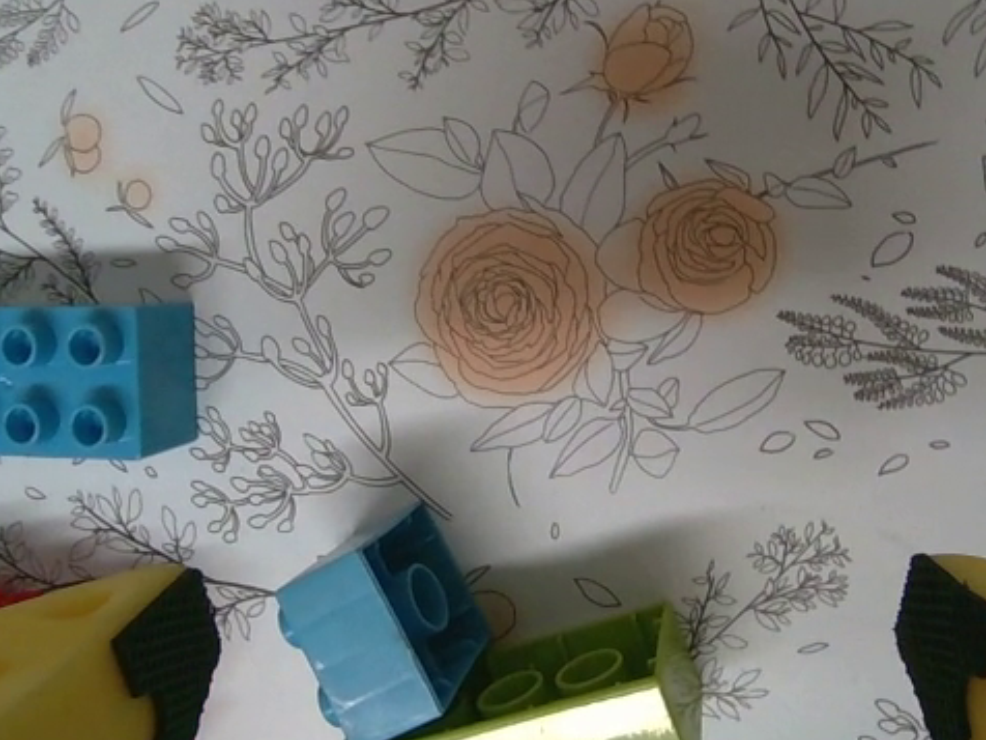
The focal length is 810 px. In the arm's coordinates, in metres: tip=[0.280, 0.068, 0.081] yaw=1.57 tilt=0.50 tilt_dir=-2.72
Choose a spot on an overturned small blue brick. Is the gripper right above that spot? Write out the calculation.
Overturned small blue brick: at (386, 624)
Going straight down, the gripper lands at: (628, 471)
Error right in the image ~ -0.038 m
Error up in the image ~ -0.021 m
Image right, in the arm's axes = (cos(yaw), sin(yaw)) = (cos(1.57), sin(1.57)) = (0.001, 1.000)
Image up, in the arm's axes = (-sin(yaw), cos(yaw)) = (-1.000, 0.001)
Move = error right * image right + error up * image up = -0.038 * (0.001, 1.000) + (-0.021) * (-1.000, 0.001) = (0.021, -0.038) m
New position = tip + move = (0.280, 0.068) + (0.021, -0.038) = (0.301, 0.030) m
Length of the move = sqrt(0.021**2 + (-0.038)**2) = 0.043 m
Lined up (within 0.02 m)? 0.043 >= 0.02, so no
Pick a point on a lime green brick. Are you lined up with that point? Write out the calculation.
Lime green brick: at (541, 728)
Going straight down, the gripper lands at: (628, 471)
Error right in the image ~ -0.011 m
Error up in the image ~ -0.037 m
Image right, in the arm's axes = (cos(yaw), sin(yaw)) = (cos(1.57), sin(1.57)) = (0.001, 1.000)
Image up, in the arm's axes = (-sin(yaw), cos(yaw)) = (-1.000, 0.001)
Move = error right * image right + error up * image up = -0.011 * (0.001, 1.000) + (-0.037) * (-1.000, 0.001) = (0.037, -0.011) m
New position = tip + move = (0.280, 0.068) + (0.037, -0.011) = (0.317, 0.057) m
Length of the move = sqrt(0.037**2 + (-0.011)**2) = 0.039 m
Lined up (within 0.02 m)? 0.039 >= 0.02, so no
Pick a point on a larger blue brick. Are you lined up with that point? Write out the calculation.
Larger blue brick: at (34, 380)
Going straight down, the gripper lands at: (628, 471)
Error right in the image ~ -0.120 m
Error up in the image ~ 0.019 m
Image right, in the arm's axes = (cos(yaw), sin(yaw)) = (cos(1.57), sin(1.57)) = (0.001, 1.000)
Image up, in the arm's axes = (-sin(yaw), cos(yaw)) = (-1.000, 0.001)
Move = error right * image right + error up * image up = -0.120 * (0.001, 1.000) + 0.019 * (-1.000, 0.001) = (-0.019, -0.120) m
New position = tip + move = (0.280, 0.068) + (-0.019, -0.120) = (0.261, -0.052) m
Length of the move = sqrt((-0.019)**2 + (-0.120)**2) = 0.121 m
Lined up (within 0.02 m)? 0.121 >= 0.02, so no
